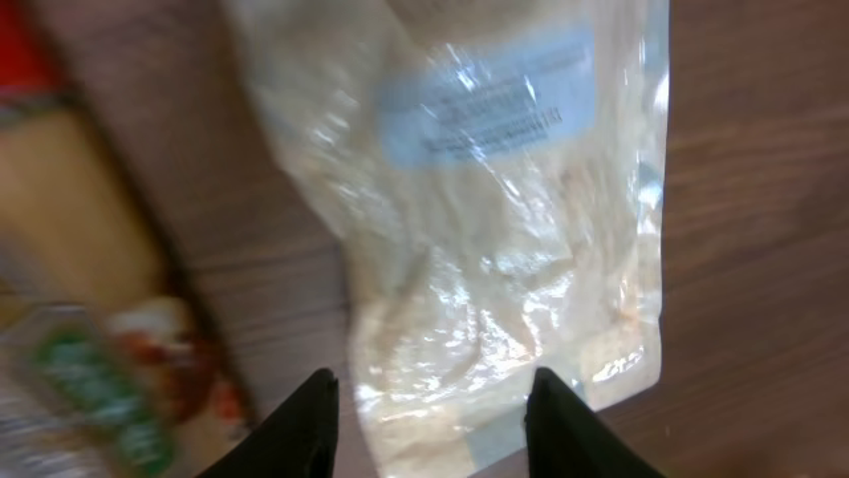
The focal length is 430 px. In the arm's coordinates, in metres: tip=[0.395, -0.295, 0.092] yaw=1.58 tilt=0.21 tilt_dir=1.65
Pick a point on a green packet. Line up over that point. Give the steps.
Green packet: at (66, 365)
Spot straight below the gripper: (375, 223)
Offset right in the image ≈ -0.097 m
Offset up in the image ≈ -0.017 m
Image right, in the arm's axes = (cos(yaw), sin(yaw)) = (cos(1.58), sin(1.58)) = (-0.009, 1.000)
Image up, in the arm's axes = (-sin(yaw), cos(yaw)) = (-1.000, -0.009)
Move = offset right × image right + offset up × image up = -0.097 × (-0.009, 1.000) + (-0.017) × (-1.000, -0.009) = (0.018, -0.097) m
New position = tip + move = (0.395, -0.295) + (0.018, -0.097) = (0.413, -0.392) m
Distance to move = √(0.018² + (-0.097)²) = 0.099 m
Already lined up (within 0.02 m)? 0.099 ≥ 0.02, so no
